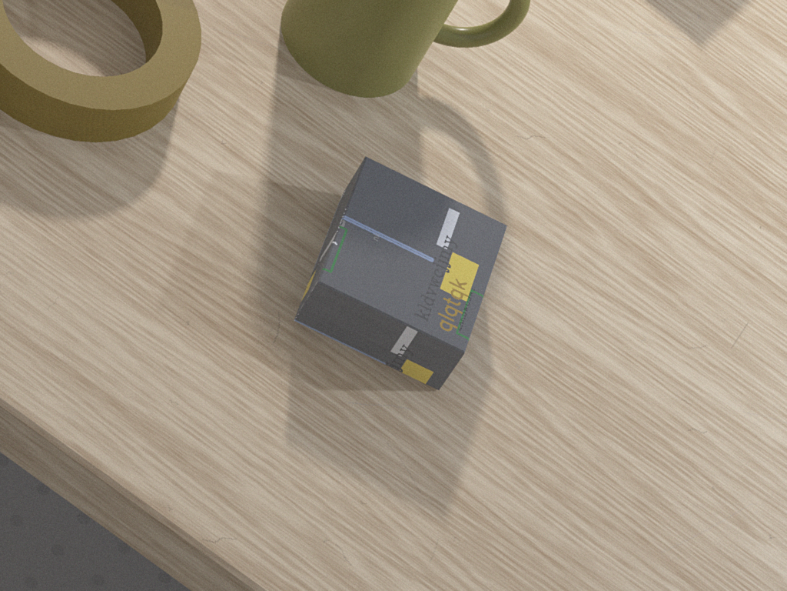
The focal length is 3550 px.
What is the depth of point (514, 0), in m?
1.659
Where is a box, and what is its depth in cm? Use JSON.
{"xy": [401, 274], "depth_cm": 157.0}
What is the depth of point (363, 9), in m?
1.622
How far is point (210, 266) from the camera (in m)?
1.572
